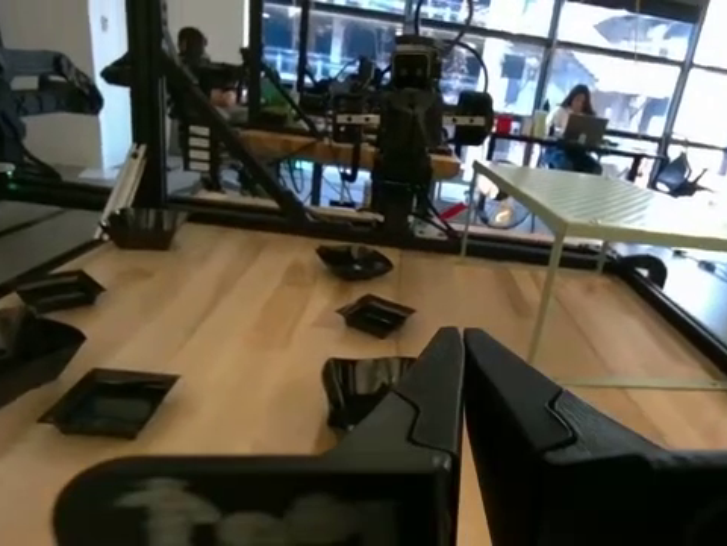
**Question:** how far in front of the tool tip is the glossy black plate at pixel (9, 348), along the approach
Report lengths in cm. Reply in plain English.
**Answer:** The approach depth from the fingertips to the glossy black plate at pixel (9, 348) is about 22.6 cm.

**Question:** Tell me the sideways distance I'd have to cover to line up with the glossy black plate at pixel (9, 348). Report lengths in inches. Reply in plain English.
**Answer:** Taken left-right from the claw, the glossy black plate at pixel (9, 348) is located 12.8 in left.

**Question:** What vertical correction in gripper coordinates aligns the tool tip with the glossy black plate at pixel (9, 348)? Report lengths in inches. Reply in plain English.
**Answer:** The TCP, moving up or down in the end effector's frame to center on the glossy black plate at pixel (9, 348), needs to go 5.0 in down.

